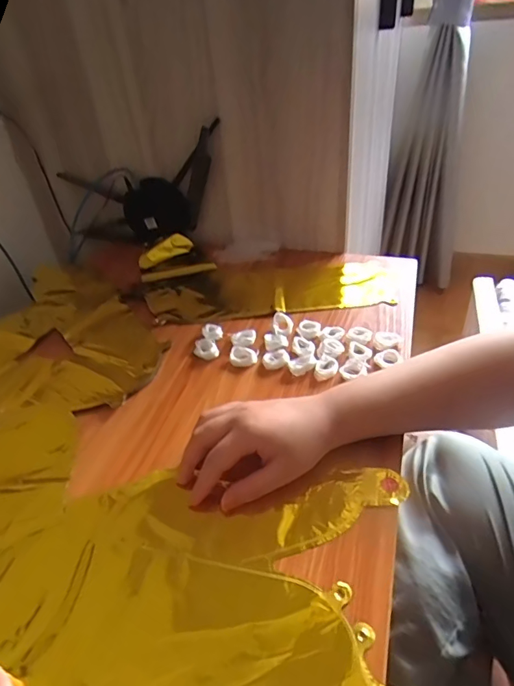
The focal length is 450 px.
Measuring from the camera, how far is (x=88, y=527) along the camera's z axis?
14.91 inches

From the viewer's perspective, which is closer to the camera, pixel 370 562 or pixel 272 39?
pixel 370 562

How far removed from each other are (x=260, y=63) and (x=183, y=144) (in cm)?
16.8

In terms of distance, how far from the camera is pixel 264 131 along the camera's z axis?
647 mm

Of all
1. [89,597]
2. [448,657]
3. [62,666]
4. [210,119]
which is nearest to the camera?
[62,666]

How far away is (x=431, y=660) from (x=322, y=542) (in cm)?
23.1

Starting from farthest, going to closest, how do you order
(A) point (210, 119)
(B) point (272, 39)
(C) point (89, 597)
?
(A) point (210, 119)
(B) point (272, 39)
(C) point (89, 597)

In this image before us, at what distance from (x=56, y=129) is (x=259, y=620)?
2.535 feet

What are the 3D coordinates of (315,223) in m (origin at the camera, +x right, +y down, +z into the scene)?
(0.093, -0.191, 0.714)

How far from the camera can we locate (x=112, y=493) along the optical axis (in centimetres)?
40.5

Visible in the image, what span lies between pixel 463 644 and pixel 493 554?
9.7 centimetres

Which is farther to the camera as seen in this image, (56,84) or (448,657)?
(56,84)

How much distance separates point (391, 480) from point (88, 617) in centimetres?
26.3

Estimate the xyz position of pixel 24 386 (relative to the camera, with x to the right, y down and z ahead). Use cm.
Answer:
(-27.1, 5.0, 52.2)

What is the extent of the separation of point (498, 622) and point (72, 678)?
1.402 feet

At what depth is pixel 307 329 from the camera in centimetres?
57.3

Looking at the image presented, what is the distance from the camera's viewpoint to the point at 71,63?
664 millimetres

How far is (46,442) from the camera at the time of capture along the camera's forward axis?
0.45 m

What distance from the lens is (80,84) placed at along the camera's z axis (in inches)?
26.90

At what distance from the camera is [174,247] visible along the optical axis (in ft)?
2.54

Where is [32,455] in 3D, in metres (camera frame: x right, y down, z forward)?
(-0.222, 0.111, 0.443)

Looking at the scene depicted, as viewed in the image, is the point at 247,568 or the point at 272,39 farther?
the point at 272,39

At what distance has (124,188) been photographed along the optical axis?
76.4 cm
